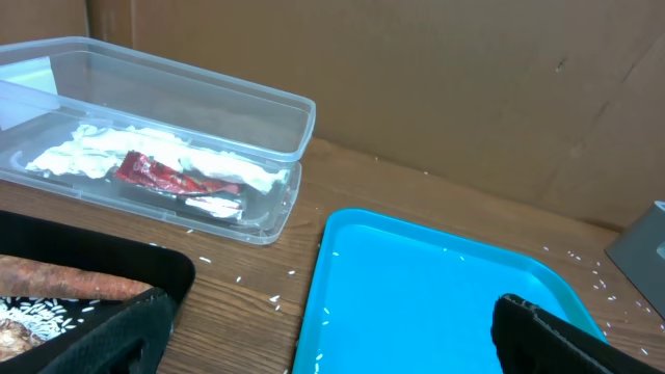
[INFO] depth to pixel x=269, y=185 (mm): 366
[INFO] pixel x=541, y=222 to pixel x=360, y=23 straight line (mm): 446
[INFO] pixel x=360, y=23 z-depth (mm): 515
